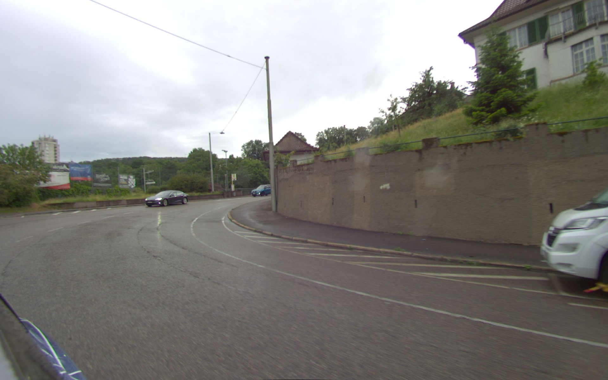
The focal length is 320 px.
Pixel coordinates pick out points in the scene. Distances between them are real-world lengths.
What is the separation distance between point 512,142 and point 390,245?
15.3 ft

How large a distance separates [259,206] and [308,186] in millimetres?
15106

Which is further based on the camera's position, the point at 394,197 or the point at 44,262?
the point at 394,197

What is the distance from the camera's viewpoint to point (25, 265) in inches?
302

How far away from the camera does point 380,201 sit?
12364mm

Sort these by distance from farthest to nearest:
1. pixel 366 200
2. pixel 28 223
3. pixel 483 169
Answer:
pixel 28 223 > pixel 366 200 > pixel 483 169

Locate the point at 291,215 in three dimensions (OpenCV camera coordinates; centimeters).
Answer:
(-47, 147, 1825)

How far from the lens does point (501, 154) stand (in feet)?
31.4

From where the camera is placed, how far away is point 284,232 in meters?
14.1

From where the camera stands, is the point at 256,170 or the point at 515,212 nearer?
the point at 515,212

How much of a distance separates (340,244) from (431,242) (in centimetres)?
293

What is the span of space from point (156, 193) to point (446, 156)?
43349 millimetres

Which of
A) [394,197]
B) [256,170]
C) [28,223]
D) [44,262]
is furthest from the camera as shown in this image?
[256,170]

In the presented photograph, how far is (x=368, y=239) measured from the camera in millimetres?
11548

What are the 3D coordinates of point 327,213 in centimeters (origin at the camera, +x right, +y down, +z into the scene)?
(134, 114, 1474)

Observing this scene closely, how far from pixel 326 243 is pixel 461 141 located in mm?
6651

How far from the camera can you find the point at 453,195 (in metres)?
10.4

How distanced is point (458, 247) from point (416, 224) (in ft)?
6.42

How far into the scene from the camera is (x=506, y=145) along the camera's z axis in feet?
31.1

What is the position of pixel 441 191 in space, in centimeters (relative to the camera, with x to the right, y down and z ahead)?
(482, 8, 1067)

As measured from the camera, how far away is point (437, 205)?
422 inches

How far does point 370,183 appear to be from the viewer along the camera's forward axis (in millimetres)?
12849

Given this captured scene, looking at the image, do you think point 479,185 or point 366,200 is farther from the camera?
point 366,200
